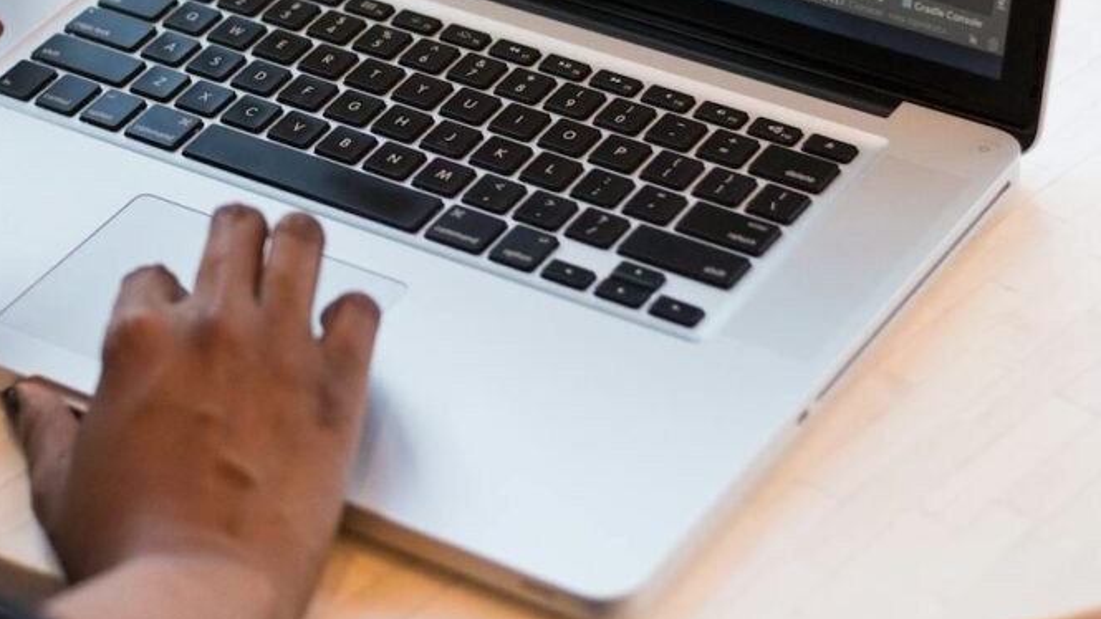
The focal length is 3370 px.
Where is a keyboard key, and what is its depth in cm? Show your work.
Pixel: (313, 176)
Edge pixels: (194, 139), (432, 217)
Size in pixels = √((432 - 194)² + (217 - 139)²) = 250 px
True size ≈ 8.0 cm
Depth = focal length × true size / size in pixels = 3370 × 8.0 / 250 = 107.8 cm
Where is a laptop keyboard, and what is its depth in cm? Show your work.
Pixel: (434, 129)
Edge pixels: (53, 33), (800, 217)
Size in pixels = √((800 - 53)² + (217 - 33)²) = 769 px
True size ≈ 24.8 cm
Depth = focal length × true size / size in pixels = 3370 × 24.8 / 769 = 108.7 cm
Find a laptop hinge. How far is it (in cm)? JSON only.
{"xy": [547, 5], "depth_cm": 115.1}
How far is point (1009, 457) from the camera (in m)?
0.984
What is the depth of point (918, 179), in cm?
105.7
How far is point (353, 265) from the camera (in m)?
1.040
